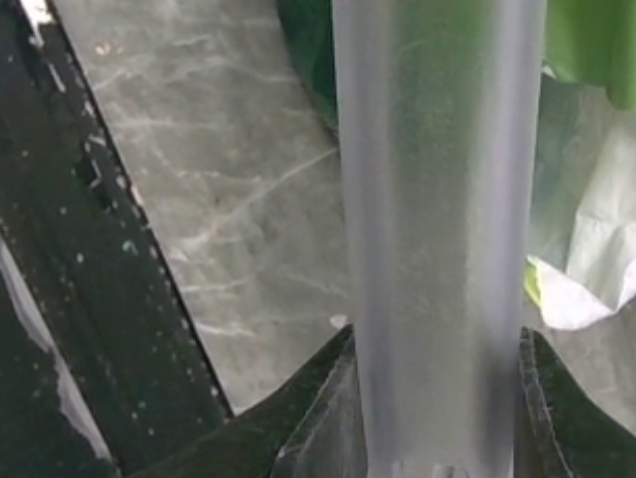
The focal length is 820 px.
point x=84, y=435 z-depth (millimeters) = 439
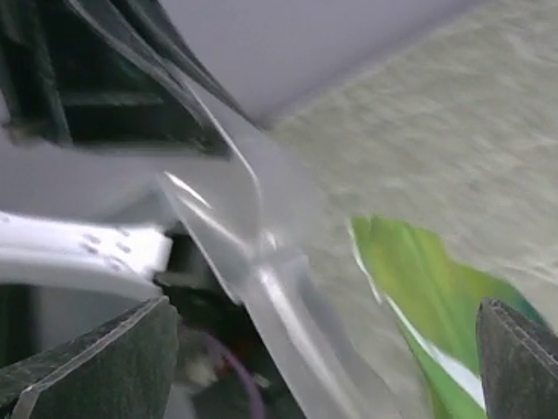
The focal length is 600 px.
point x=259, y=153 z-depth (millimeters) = 235
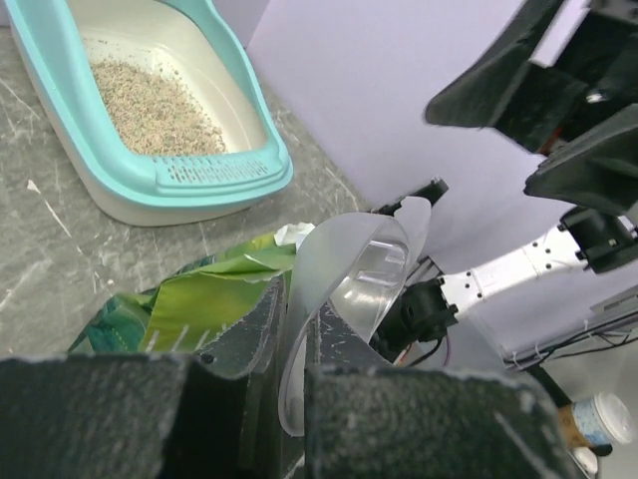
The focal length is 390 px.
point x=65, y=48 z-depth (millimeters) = 463
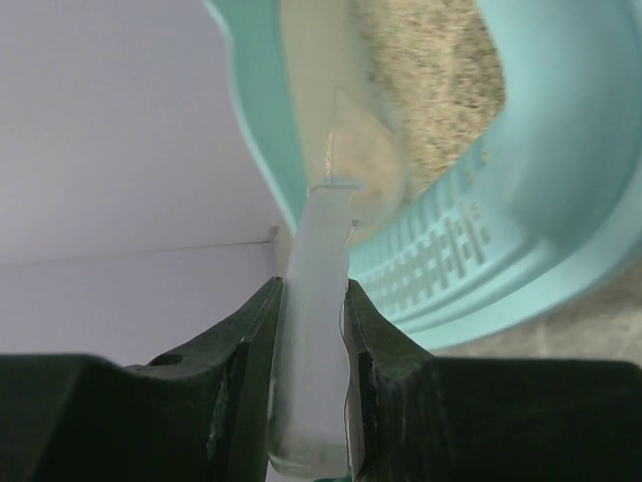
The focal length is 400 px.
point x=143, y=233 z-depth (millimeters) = 902
